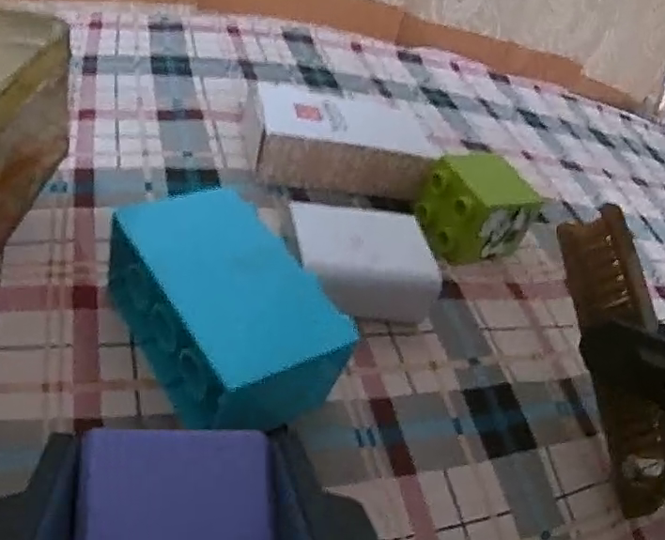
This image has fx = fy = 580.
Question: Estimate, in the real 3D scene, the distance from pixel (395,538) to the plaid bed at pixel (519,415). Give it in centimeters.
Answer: About 6.7 cm.

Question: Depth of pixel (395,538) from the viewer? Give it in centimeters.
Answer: About 13.7 cm.

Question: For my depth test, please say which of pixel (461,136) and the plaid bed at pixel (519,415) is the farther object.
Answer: Pixel (461,136).

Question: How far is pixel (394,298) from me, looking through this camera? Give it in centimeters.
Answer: About 18.2 cm.

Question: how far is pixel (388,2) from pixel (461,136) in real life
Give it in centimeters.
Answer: About 12.8 cm.

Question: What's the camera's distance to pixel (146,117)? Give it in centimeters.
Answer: About 23.8 cm.

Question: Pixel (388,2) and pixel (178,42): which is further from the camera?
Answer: Pixel (388,2).

